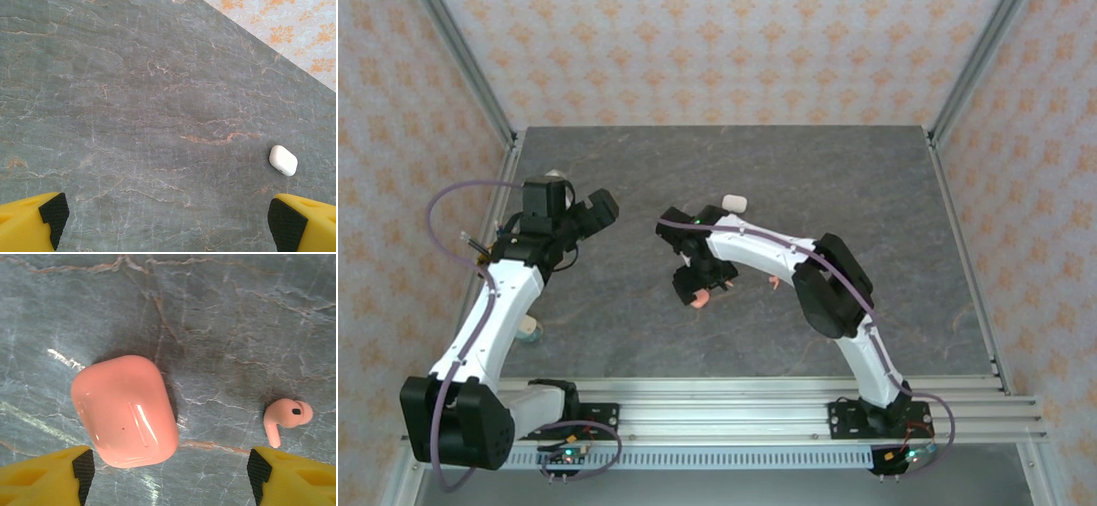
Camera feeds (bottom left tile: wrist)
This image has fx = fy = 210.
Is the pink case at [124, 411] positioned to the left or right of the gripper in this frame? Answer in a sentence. Relative to my fingers, the pink case at [124, 411] is on my left.
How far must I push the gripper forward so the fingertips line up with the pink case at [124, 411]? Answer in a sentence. Only counting the approach direction, the pink case at [124, 411] is forward of the fingertip plane by 0.9 centimetres.
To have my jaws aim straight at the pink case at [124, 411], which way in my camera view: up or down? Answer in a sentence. For pointing at the pink case at [124, 411], the required shift in the wrist image is up.
